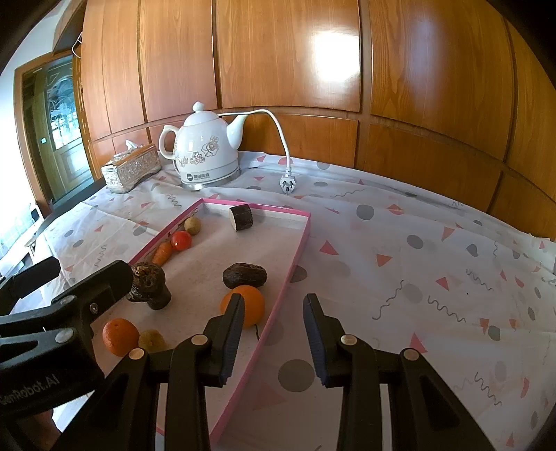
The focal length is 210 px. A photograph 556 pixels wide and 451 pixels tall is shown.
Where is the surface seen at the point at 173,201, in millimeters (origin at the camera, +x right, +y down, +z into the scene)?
(-200, -83, 395)

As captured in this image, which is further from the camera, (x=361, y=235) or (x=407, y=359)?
(x=361, y=235)

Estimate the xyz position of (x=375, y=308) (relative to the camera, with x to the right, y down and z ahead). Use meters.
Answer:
(0.111, 0.072, 0.205)

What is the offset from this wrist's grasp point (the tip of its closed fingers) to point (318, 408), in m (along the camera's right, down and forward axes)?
(0.035, 0.096, 0.000)

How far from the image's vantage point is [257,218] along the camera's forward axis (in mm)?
323

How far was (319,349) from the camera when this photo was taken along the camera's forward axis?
0.078 metres

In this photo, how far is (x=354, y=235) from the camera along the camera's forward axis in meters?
0.300

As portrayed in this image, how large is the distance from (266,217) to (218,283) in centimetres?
12.9

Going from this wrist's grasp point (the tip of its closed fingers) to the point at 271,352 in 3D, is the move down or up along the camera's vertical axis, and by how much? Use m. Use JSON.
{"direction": "down", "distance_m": 0.061}

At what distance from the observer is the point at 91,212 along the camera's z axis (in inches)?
16.79

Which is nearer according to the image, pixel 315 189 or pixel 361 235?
pixel 361 235

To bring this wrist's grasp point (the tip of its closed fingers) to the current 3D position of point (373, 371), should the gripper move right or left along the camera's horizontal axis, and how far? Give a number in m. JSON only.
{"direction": "right", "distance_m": 0.033}

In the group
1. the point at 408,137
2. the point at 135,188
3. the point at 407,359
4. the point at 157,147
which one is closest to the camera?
the point at 407,359

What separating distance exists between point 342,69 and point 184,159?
39.4 centimetres

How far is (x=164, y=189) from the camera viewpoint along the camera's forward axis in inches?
17.83

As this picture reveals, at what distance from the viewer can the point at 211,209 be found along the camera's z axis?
0.344 metres

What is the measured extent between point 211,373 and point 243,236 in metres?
0.244

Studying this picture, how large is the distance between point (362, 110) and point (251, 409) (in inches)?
20.79

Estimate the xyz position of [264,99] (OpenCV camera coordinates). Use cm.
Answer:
(-2.1, -34.9, 44.0)

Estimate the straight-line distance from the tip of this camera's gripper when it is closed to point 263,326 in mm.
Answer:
75

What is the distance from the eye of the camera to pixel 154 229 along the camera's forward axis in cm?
33.2

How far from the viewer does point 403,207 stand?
0.357 m

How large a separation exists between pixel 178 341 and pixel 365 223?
30.9 centimetres

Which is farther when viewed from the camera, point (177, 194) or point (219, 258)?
point (177, 194)

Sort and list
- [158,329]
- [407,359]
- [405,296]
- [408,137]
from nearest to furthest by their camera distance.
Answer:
1. [407,359]
2. [158,329]
3. [405,296]
4. [408,137]

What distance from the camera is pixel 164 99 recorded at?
53.6 centimetres

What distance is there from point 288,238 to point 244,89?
1.380ft
